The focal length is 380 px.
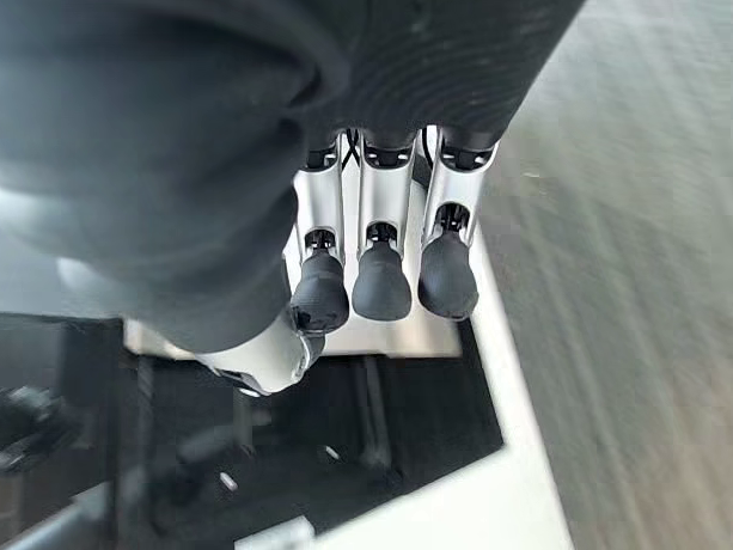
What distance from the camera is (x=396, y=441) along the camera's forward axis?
365 mm

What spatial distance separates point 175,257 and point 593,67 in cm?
78.2

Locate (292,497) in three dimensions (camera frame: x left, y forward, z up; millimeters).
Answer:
(56, 275, -168)

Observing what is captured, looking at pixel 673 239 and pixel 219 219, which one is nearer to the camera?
pixel 219 219

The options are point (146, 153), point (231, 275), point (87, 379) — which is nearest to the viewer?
point (146, 153)

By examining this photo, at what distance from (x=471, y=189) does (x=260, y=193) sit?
81 mm

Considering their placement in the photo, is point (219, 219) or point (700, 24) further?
point (700, 24)

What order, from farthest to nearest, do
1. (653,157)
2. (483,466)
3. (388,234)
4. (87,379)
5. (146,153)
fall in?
(653,157) > (483,466) > (87,379) > (388,234) > (146,153)

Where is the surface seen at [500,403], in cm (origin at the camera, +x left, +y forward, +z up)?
(-18.5, 52.6, -17.8)

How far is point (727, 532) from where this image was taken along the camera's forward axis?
469 millimetres

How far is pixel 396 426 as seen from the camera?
372mm

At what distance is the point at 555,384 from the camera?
62.4cm

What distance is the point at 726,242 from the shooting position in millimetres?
508

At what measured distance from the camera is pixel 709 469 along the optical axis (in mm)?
489

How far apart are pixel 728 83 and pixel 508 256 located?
1.184 ft

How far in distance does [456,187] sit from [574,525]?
684 millimetres

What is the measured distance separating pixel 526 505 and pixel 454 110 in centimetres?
55.5

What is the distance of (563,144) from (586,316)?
29.1 centimetres

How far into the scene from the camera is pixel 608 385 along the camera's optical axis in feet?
1.888

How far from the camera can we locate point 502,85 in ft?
0.250

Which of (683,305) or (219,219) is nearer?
(219,219)

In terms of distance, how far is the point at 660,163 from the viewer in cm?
56.9

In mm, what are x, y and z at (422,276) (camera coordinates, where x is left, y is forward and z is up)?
(-18, 120, -1)
